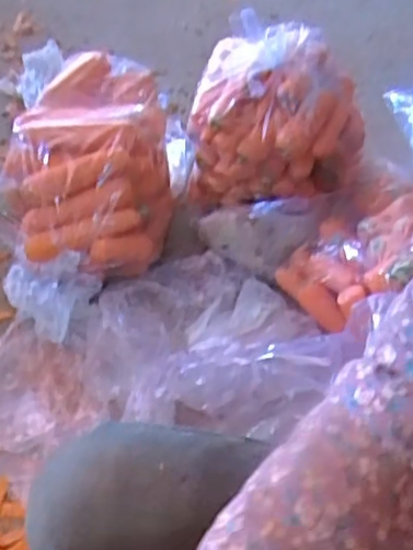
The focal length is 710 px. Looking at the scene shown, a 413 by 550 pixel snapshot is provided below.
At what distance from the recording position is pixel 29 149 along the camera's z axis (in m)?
1.210

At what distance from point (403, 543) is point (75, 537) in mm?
233

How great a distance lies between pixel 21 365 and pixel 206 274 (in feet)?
1.109

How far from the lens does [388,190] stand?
1079mm

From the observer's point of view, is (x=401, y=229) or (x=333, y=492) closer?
(x=333, y=492)

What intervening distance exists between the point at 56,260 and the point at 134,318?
17.7cm

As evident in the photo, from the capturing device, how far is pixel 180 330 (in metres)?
1.143

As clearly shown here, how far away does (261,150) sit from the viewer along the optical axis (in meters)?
1.138

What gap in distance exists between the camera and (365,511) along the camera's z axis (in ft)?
0.897

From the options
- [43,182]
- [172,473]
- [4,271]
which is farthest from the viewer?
[4,271]

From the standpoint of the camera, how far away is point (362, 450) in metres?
0.294

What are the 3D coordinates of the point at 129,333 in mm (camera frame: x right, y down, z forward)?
(-109, 85, 1022)

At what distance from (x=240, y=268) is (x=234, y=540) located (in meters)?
0.940

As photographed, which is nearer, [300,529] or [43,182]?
[300,529]

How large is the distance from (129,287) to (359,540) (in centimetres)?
90.8

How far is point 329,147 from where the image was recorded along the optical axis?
1124 mm

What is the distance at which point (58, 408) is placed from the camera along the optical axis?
3.500ft

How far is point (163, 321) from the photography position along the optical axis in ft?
3.772

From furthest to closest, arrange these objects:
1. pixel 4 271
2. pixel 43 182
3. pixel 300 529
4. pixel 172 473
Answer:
pixel 4 271
pixel 43 182
pixel 172 473
pixel 300 529

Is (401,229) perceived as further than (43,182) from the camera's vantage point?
No

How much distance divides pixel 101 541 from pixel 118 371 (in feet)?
1.939

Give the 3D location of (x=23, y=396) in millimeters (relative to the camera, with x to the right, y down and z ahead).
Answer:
(-271, 181, 1066)

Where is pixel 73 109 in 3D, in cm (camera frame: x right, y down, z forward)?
(-22.4, -28.0, 125.7)
